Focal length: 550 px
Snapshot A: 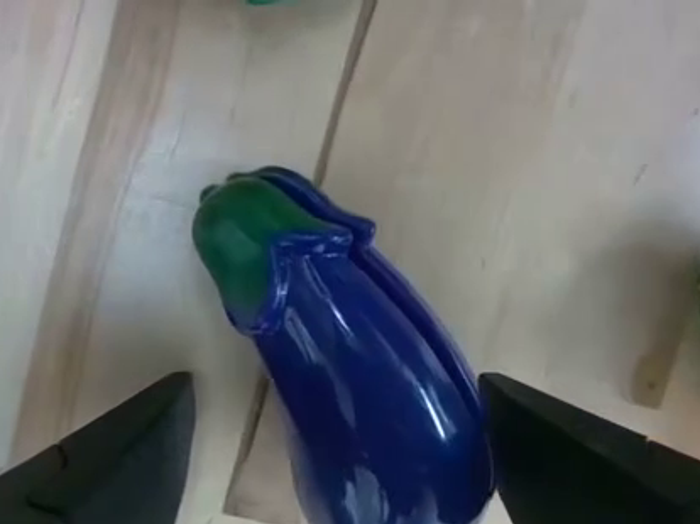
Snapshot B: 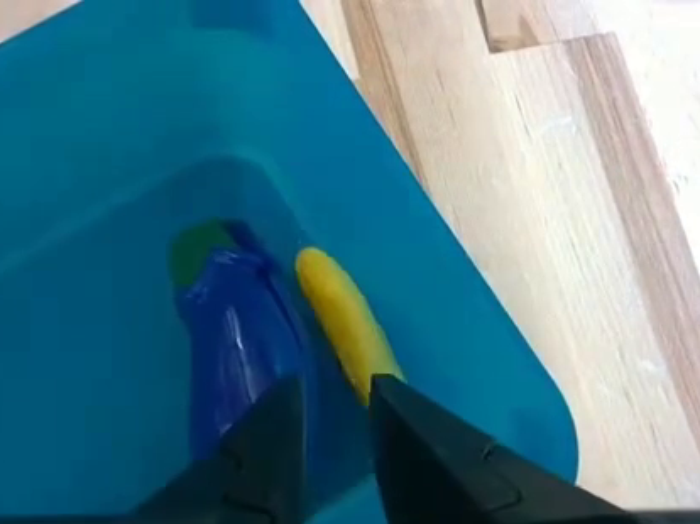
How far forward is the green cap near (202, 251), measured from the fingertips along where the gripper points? approximately 5.8 centimetres
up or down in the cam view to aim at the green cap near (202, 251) up
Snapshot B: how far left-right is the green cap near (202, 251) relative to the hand 3.8 centimetres left
